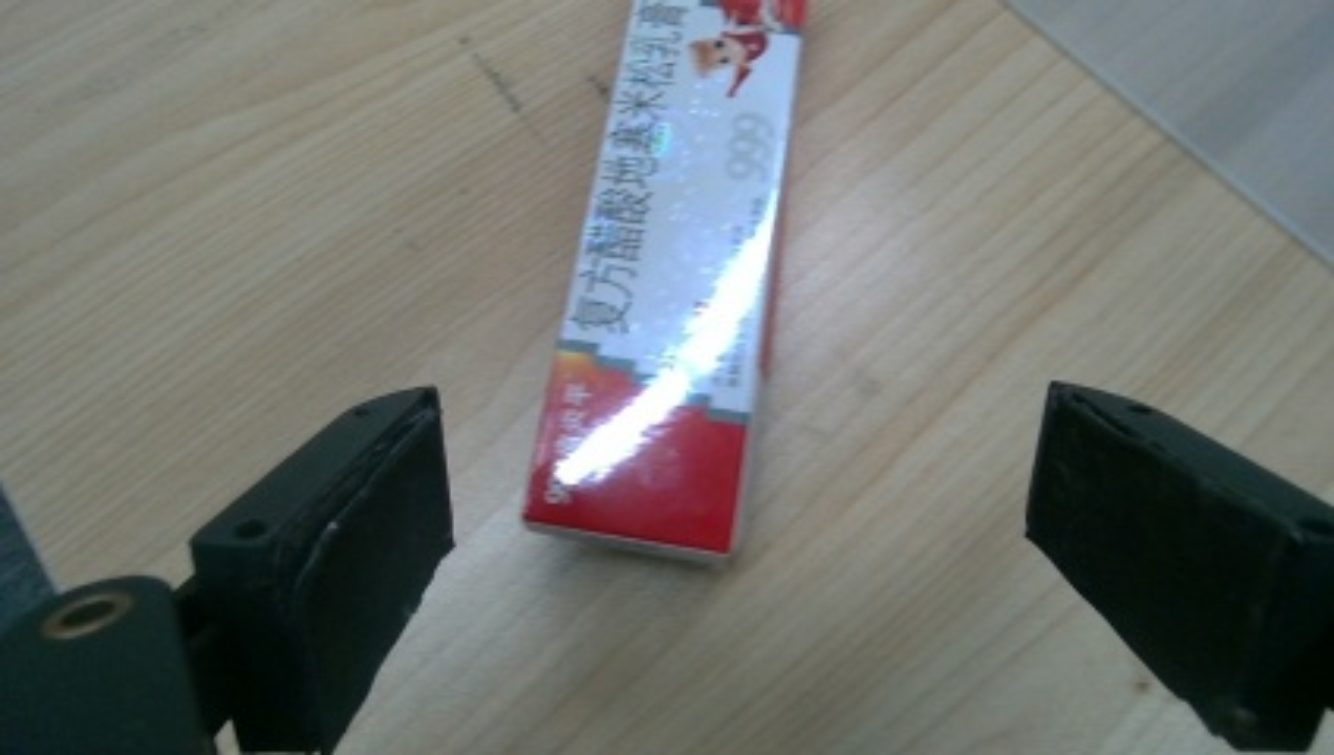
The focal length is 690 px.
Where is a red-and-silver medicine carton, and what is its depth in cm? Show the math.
Pixel: (646, 432)
Edge pixels: (580, 249), (772, 283)
Size in pixels = √((772 - 580)² + (283 - 249)²) = 195 px
True size ≈ 3.9 cm
Distance = focal length × true size / size in pixels = 690 × 3.9 / 195 = 13.8 cm
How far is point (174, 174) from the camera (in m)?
0.175
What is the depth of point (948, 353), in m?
0.154
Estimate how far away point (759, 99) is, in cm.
14.7
